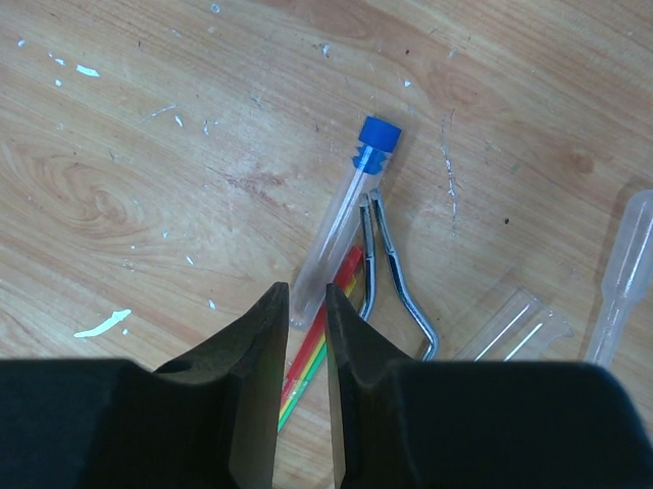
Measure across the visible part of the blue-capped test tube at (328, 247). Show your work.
Actual size ≈ 8.6 cm
Opposite edges: (293, 326), (385, 122)
Apparent size = √((385 - 293)² + (326 - 122)²) = 224 px
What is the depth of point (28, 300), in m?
0.180
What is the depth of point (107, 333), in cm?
17.9
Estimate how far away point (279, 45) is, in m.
0.133
